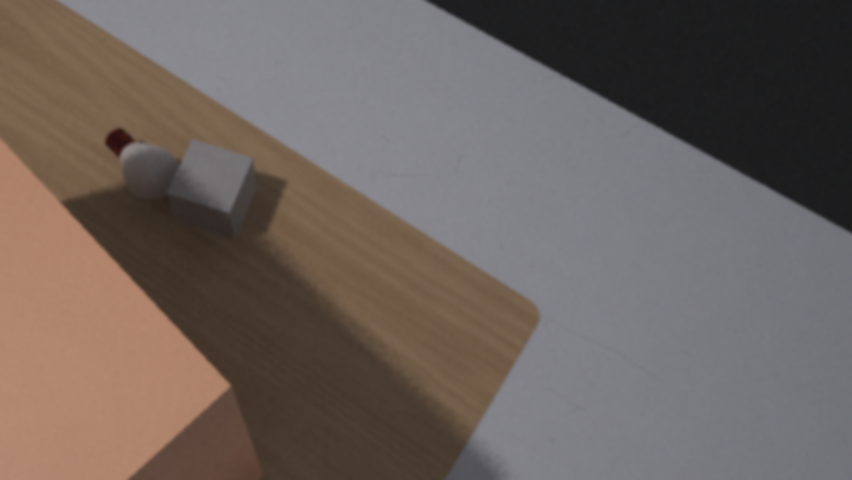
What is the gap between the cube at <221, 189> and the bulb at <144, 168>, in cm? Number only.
0.4
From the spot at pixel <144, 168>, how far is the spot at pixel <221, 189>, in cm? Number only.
3.9
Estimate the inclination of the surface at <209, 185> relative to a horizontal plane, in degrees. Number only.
0
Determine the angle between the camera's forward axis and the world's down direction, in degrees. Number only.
26
